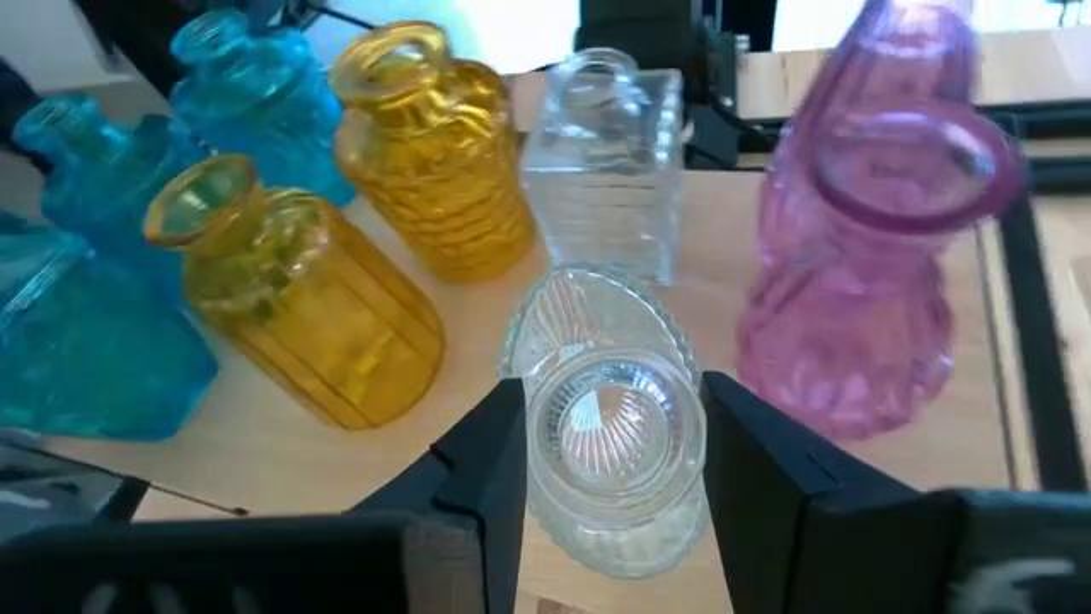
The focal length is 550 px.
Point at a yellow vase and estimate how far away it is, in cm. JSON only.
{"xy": [294, 283], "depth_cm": 17.8}
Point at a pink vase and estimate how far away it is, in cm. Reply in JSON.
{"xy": [911, 169], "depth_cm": 11.4}
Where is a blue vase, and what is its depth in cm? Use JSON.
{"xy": [108, 364], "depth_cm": 21.9}
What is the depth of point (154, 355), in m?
0.24
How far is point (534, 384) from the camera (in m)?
0.11
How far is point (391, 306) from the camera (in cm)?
20.7
